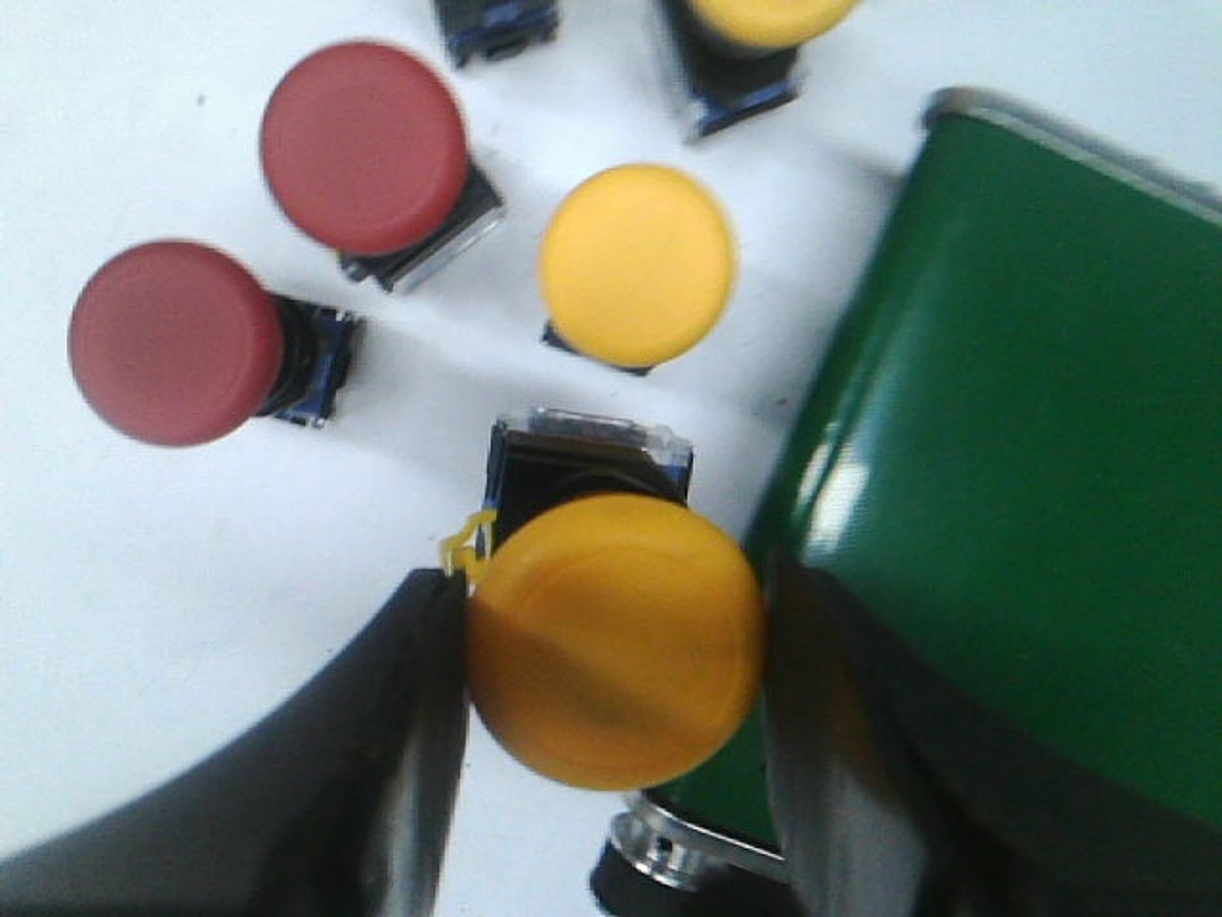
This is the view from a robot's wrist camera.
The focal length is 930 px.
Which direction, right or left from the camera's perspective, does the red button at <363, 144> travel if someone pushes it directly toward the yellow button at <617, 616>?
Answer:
right
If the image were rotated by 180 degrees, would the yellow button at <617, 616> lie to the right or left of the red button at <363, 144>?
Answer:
left
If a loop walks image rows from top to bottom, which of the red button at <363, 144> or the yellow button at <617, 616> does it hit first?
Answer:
the red button
